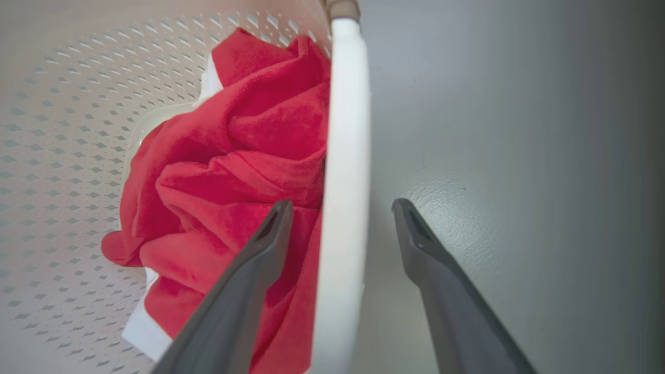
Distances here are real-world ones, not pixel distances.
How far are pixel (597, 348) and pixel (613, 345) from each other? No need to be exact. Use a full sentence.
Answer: The direct distance between pixel (597, 348) and pixel (613, 345) works out to 11 mm.
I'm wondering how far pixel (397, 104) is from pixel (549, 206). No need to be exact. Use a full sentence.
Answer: The 3D distance between pixel (549, 206) and pixel (397, 104) comes to 143 mm.
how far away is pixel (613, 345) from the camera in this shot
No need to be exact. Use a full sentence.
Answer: From where the picture was taken, pixel (613, 345) is about 159 mm away.
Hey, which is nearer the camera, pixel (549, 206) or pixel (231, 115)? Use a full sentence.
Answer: Of pixel (549, 206) and pixel (231, 115), the camera is closer to pixel (231, 115).
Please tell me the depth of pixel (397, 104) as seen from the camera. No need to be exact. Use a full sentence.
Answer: Seen from the camera, pixel (397, 104) lies at a depth of 228 mm.
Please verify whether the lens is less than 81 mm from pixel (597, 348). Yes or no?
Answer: no
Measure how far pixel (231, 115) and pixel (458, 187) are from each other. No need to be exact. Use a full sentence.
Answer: Pixel (231, 115) and pixel (458, 187) sit about 175 mm from each other.
